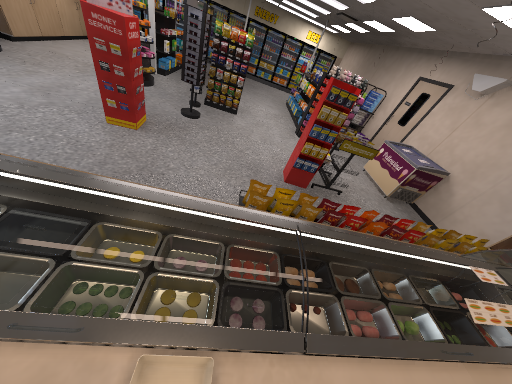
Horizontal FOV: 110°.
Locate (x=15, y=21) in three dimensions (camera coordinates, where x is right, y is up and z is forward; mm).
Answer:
(-4738, 3359, 3548)

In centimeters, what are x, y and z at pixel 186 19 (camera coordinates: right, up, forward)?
(-104.7, 259.8, 271.2)

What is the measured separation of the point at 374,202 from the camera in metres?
3.49

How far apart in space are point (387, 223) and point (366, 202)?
2289 mm

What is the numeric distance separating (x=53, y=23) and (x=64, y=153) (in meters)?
4.89

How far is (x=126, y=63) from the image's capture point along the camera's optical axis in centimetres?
221.4

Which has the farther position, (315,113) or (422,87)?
(422,87)

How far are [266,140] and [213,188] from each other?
2.14 meters

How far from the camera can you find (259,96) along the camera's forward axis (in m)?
6.74

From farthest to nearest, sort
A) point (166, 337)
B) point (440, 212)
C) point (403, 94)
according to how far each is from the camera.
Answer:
point (403, 94)
point (440, 212)
point (166, 337)

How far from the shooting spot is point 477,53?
11.065 ft

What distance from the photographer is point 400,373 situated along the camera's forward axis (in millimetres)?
647

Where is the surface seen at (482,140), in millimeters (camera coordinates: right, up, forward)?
(3808, 866, 3027)

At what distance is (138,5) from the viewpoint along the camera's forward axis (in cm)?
330.1

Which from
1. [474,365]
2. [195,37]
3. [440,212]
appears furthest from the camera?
[440,212]

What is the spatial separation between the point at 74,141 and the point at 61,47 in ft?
13.56

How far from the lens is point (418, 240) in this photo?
1416mm

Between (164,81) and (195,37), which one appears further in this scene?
(164,81)

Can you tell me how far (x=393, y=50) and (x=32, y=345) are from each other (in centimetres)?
819.5

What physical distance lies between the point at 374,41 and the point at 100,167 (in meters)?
8.23

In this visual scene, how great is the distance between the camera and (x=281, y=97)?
783.6 cm

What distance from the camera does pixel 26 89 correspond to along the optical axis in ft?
8.69
